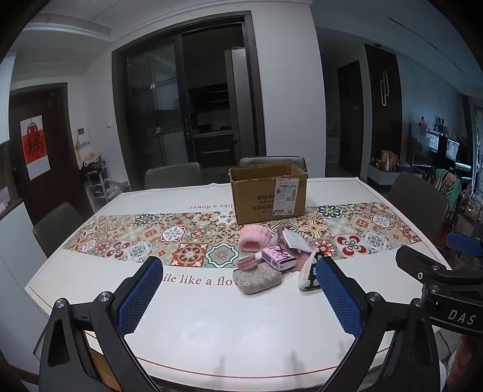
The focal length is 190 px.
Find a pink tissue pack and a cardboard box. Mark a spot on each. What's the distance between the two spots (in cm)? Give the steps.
Pink tissue pack: pixel (275, 256), depth: about 39.9 cm
Cardboard box: pixel (267, 192), depth: about 55.1 cm
Gap in the image plane: about 15.3 cm
Depth gap = 55.1 - 39.9 = 15.2 cm
Total distance = sqrt(gap in the image plane^2 + depth gap^2) = sqrt(15.3^2 + 15.2^2) = 21.6 cm
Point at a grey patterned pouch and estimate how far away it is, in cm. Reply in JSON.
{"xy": [250, 282], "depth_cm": 35.1}
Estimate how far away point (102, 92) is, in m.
1.394
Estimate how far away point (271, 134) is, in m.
1.583
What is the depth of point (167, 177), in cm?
100.7
